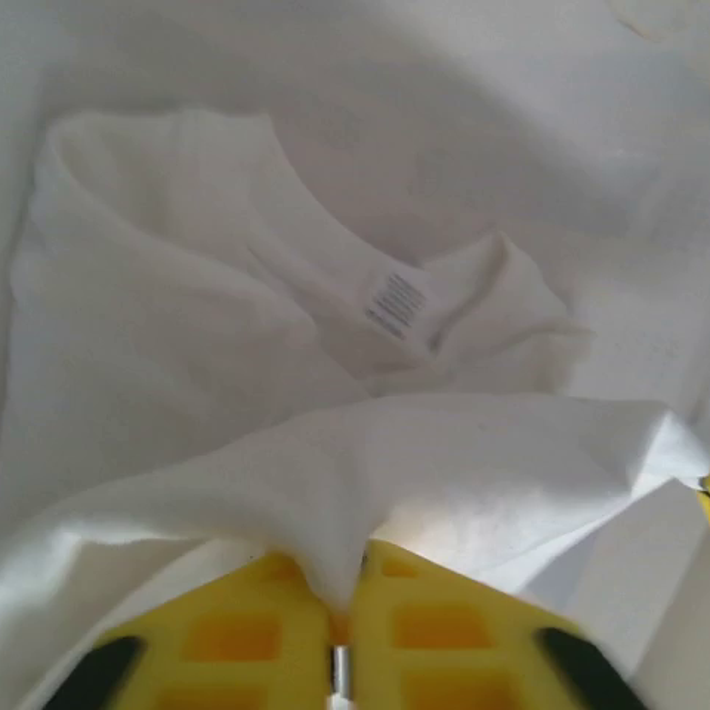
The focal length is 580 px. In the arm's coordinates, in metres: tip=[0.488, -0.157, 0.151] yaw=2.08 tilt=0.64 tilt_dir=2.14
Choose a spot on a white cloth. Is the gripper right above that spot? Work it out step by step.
White cloth: at (230, 370)
Going straight down, the gripper lands at: (114, 348)
Offset right in the image ~ 0.038 m
Offset up in the image ~ -0.019 m
Image right, in the arm's axes = (cos(yaw), sin(yaw)) = (cos(2.08), sin(2.08)) = (-0.487, 0.873)
Image up, in the arm's axes = (-sin(yaw), cos(yaw)) = (-0.873, -0.487)
Move = offset right * image right + offset up * image up = 0.038 * (-0.487, 0.873) + (-0.019) * (-0.873, -0.487) = (-0.002, 0.042) m
Goal = tip + move = (0.488, -0.157) + (-0.002, 0.042) = (0.486, -0.115) m
Distance to move = sqrt((-0.002)**2 + 0.042**2) = 0.042 m
Lined up (within 0.02 m)? 0.042 >= 0.02, so no
